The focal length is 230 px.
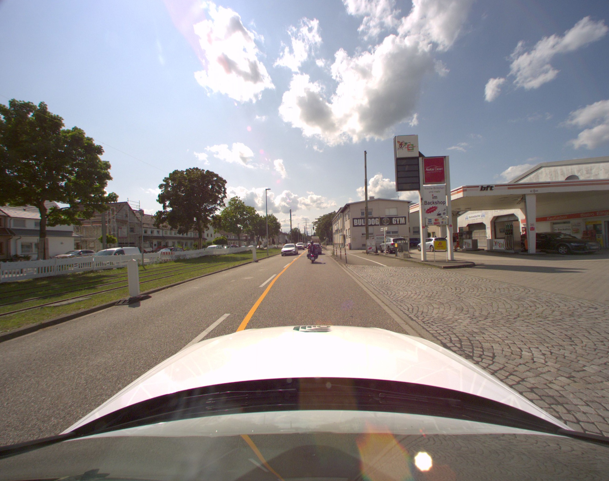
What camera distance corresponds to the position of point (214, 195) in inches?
1185

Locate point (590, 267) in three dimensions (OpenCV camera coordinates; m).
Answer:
(11.70, 1.17, 9.46)

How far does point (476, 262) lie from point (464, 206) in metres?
11.3

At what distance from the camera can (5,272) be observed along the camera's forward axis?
10.9 metres

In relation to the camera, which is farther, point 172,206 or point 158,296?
point 172,206

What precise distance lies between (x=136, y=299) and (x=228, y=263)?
12.2 m

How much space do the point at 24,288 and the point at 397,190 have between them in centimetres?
1827

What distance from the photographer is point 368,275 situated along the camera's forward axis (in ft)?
31.3

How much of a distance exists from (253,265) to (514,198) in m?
20.5

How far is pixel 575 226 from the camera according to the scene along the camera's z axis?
19.7m

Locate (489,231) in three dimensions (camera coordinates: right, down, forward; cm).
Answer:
(2343, -97, 2954)

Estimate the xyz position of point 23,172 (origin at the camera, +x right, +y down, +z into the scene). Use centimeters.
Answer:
(-1660, -384, 1325)

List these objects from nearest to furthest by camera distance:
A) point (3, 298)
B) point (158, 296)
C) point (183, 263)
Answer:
point (158, 296) → point (3, 298) → point (183, 263)

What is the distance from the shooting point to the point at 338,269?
12417 mm

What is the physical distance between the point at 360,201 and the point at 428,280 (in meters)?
30.6

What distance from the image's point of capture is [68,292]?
8.33m

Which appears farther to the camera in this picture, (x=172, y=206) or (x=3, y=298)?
(x=172, y=206)

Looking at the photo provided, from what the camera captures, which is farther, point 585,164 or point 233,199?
point 233,199

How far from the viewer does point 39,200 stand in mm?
12970

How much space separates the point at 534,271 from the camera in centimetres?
879

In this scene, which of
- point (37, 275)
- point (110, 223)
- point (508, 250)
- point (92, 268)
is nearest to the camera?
point (37, 275)

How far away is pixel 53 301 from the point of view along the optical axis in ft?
22.4

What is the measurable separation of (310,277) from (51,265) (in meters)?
14.9
